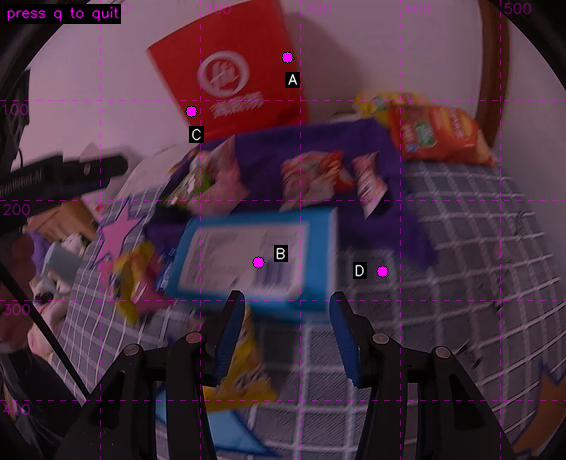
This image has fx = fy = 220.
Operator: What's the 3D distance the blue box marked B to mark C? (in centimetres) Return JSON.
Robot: {"estimate_cm": 34.2}
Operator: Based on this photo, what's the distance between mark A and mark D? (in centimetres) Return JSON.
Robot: {"estimate_cm": 32.6}
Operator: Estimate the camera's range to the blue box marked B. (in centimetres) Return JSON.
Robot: {"estimate_cm": 17.3}
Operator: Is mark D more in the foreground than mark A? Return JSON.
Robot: {"estimate": true}
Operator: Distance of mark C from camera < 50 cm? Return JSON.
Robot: {"estimate": true}
